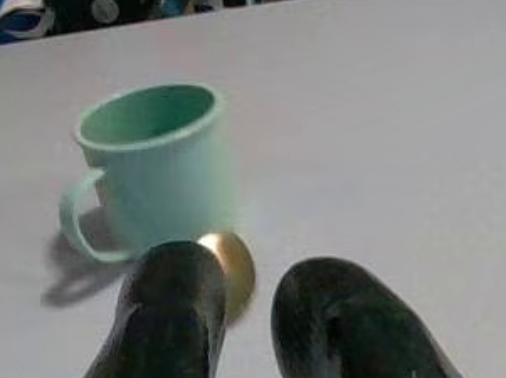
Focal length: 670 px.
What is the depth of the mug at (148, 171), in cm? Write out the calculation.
Actual size ~ 7.6 cm
Endpoints: (85, 178), (227, 163)
Size in pixels = sqrt((227 - 85)**2 + (178 - 163)**2) = 143 px
Depth = focal length * actual size / size in pixels = 670 * 7.6 / 143 = 35.6 cm
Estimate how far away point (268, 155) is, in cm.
43.9
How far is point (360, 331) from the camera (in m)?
0.08
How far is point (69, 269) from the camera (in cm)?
37.6
